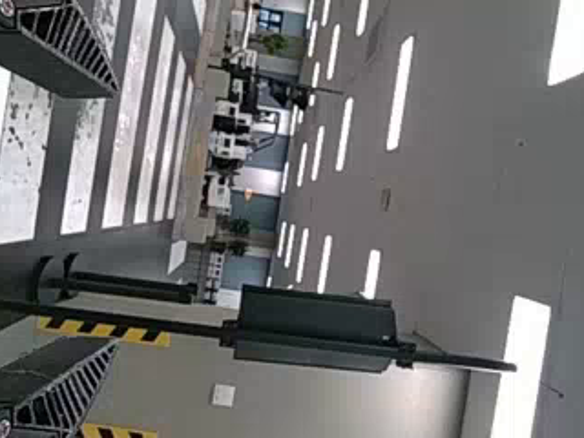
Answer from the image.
Query: Find the depth of the spot at column 564, row 243. (in metres)
Result: 2.00
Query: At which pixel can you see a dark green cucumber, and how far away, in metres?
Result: Not in view
Query: How far does the spot at column 539, row 327 lie from the point of view of this shot, in metres?
Result: 2.07
Query: For this image, determine the depth of the grey ceiling seen at column 464, row 183. (in metres)
Result: 2.94
